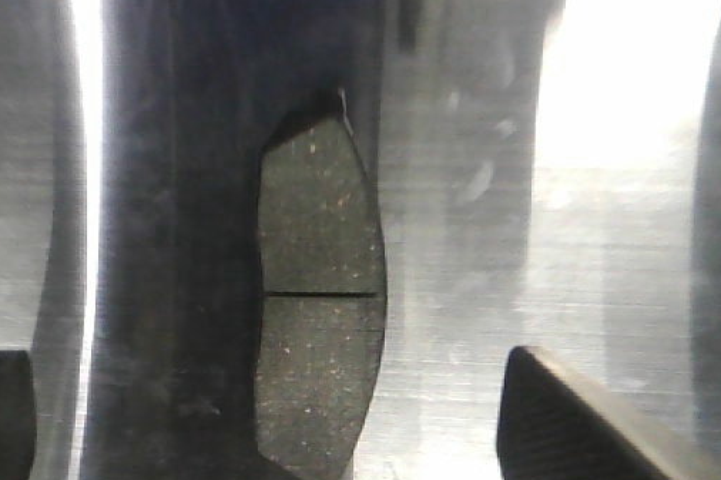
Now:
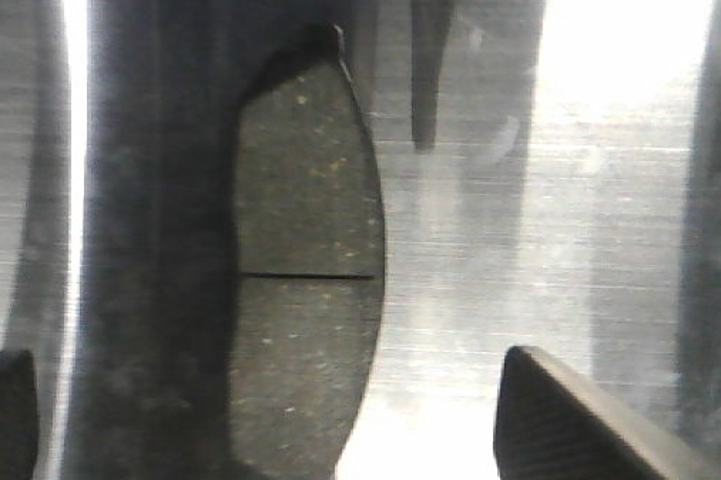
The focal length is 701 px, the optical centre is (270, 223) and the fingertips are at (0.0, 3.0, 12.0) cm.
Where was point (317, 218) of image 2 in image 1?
[327, 245]
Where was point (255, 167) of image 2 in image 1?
[275, 203]
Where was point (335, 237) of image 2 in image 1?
[343, 261]
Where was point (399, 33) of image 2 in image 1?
[391, 96]
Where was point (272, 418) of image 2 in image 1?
[293, 418]
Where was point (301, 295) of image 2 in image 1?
[315, 310]
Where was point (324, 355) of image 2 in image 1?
[336, 362]
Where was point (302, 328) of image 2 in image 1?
[317, 338]
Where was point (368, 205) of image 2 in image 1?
[369, 234]
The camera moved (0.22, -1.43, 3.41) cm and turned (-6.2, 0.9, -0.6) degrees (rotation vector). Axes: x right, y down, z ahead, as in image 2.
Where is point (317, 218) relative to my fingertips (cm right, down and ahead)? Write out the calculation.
Same point in image 1: (327, 245)
Lens distortion: small
Corrected for the turn = (327, 245) rotated by (6.2, -0.9, 0.6) degrees = (316, 170)
Parallax in y = 170 - 218 = -48 px
Pixels from centre = 170 - 223 = -53 px
Depth = (focal length × move down - pixels from centre × move ahead) / parallax = (701 × (-1.43) - (-53) × 3.41) / (-48) = (-1002.43 - (-180.73)) / (-48) = -821.7 / (-48) = 17.1 cm
Right of the camera = (x - centre x) × depth / focal length = (317 - 270) × 17.1 / 701 = 1.1 cm
Down from the camera = (y - centre y) × depth / focal length = (218 - 223) × 17.1 / 701 = -0.1 cm
From the fingertips = (right, down, depth) - fingertips = (1.1, -0.1, 17.1) - (0.0, 3.0, 12.0) = (1.1, -3.1, 5.1) cm
Would the fingertips close on that exact spot? no
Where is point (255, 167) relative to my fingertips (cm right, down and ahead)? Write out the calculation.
Same point in image 1: (275, 203)
Lens distortion: small
Corrected for the turn = (275, 203) rotated by (6.2, -0.9, 0.6) degrees = (265, 127)
Parallax in y = 127 - 167 = -40 px
Pixels from centre = 127 - 223 = -96 px
Depth = (focal length × move down - pixels from centre × move ahead) / parallax = (701 × (-1.43) - (-96) × 3.41) / (-40) = (-1002.43 - (-327.36)) / (-40) = -675.07 / (-40) = 16.9 cm
Right of the camera = (x - centre x) × depth / focal length = (255 - 270) × 16.9 / 701 = -0.4 cm
Down from the camera = (y - centre y) × depth / focal length = (167 - 223) × 16.9 / 701 = -1.4 cm
From the fingertips = (right, down, depth) - fingertips = (-0.4, -1.4, 16.9) - (0.0, 3.0, 12.0) = (-0.4, -4.4, 4.9) cm
Would the fingertips close on that exact spot? no
